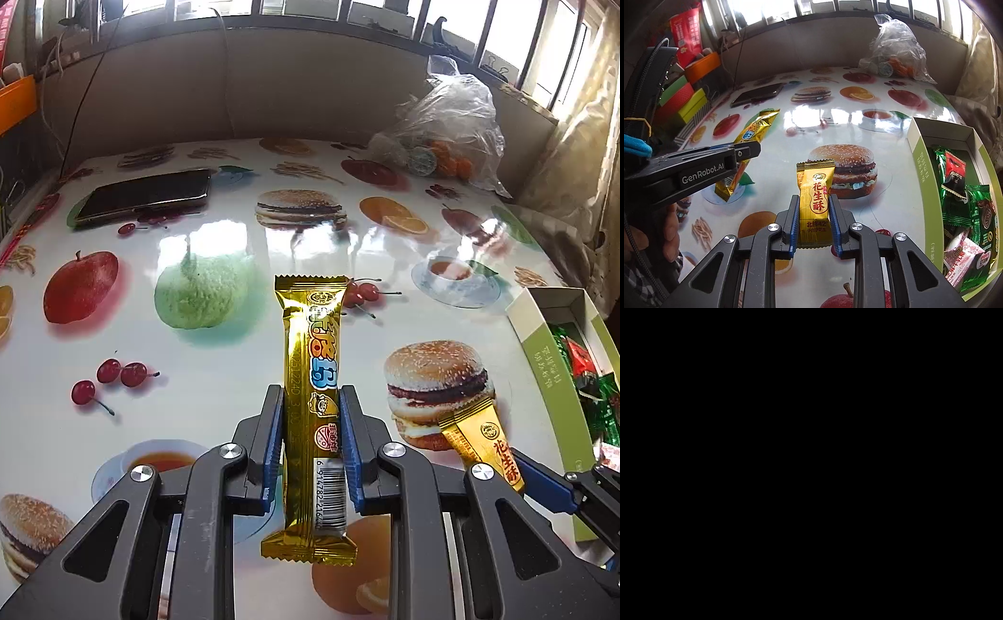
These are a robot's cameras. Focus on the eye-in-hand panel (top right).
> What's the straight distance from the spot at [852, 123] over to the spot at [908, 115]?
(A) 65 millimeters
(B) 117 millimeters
(B) 117 millimeters
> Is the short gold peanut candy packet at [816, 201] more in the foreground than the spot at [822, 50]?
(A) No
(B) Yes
(B) Yes
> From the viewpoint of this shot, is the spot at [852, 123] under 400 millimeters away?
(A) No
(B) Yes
(B) Yes
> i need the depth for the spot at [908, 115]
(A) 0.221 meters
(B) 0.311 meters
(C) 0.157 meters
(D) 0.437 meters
(A) 0.221 meters
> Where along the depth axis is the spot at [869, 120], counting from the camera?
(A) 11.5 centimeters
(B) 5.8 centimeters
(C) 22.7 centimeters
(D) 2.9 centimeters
(C) 22.7 centimeters
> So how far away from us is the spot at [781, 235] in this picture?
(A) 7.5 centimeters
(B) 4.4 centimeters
(A) 7.5 centimeters
